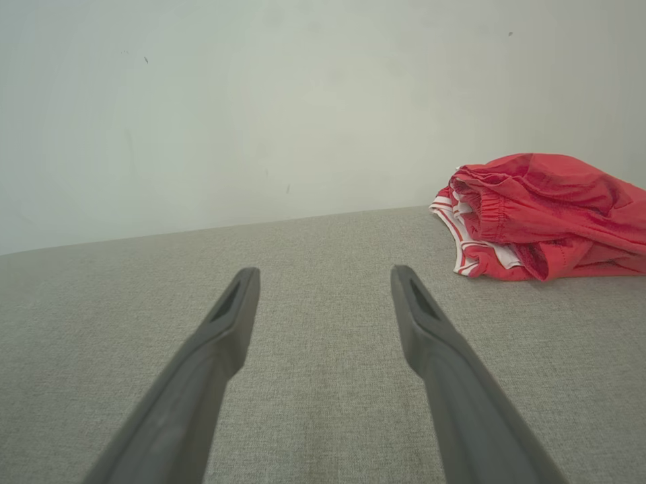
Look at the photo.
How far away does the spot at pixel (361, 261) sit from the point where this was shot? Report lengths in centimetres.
33.4

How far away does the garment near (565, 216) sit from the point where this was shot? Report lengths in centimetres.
26.0

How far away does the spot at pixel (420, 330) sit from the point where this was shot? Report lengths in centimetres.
8.4

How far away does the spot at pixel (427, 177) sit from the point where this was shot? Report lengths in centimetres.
60.2

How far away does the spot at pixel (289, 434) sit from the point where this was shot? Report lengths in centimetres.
18.4

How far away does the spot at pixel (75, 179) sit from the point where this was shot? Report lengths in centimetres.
65.8

